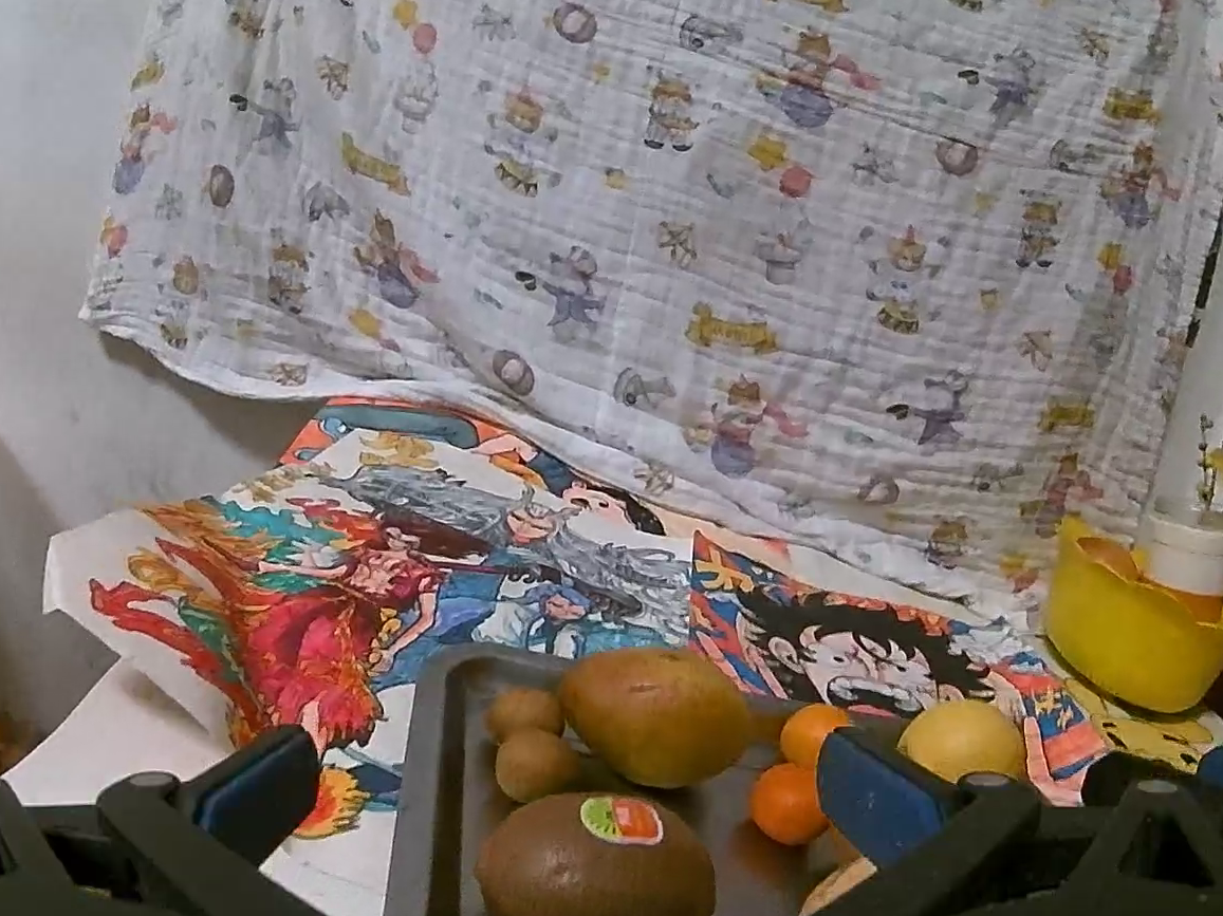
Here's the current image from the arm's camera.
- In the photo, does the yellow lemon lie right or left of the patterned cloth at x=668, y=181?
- right
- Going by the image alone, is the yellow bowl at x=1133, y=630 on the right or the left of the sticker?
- right
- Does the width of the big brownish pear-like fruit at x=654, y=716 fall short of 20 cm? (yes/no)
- yes
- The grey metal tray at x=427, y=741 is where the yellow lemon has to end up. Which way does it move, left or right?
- left
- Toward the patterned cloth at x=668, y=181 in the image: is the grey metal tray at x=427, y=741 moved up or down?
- up
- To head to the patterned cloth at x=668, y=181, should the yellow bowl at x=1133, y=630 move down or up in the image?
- up
